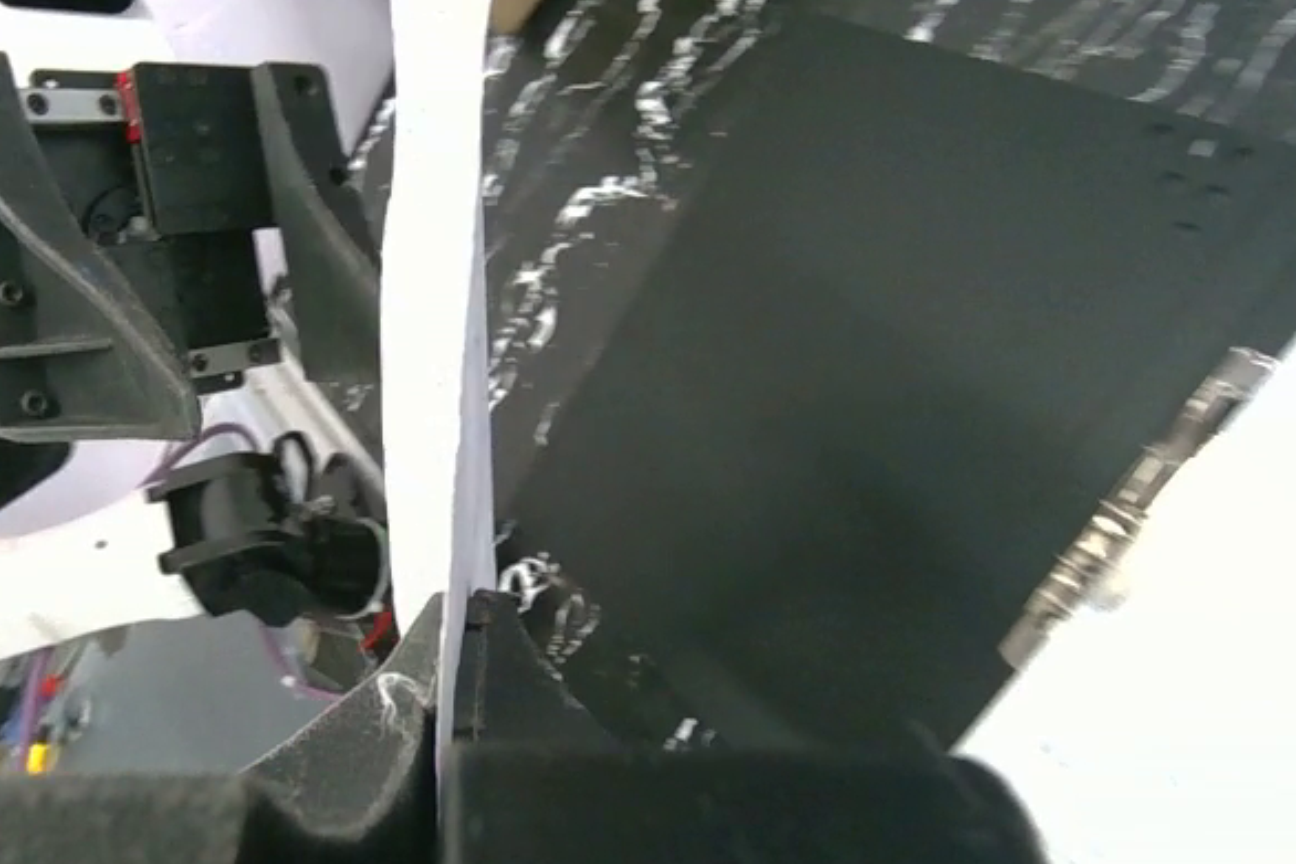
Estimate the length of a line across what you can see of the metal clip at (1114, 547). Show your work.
Real size ~ 13.4 cm
Endpoints: (1023, 667), (1262, 354)
Apparent size = sqrt((1262 - 1023)**2 + (667 - 354)**2) = 394 px
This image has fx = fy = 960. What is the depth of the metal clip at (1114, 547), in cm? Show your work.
Distance from the camera = focal length * real size / apparent size = 960 * 13.4 / 394 = 32.6 cm
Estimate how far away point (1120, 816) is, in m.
0.326
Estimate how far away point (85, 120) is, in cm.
26.9
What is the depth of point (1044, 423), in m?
0.367
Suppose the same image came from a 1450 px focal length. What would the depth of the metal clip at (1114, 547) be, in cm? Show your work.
Distance from the camera = focal length * real size / apparent size = 1450 * 13.4 / 394 = 49.3 cm
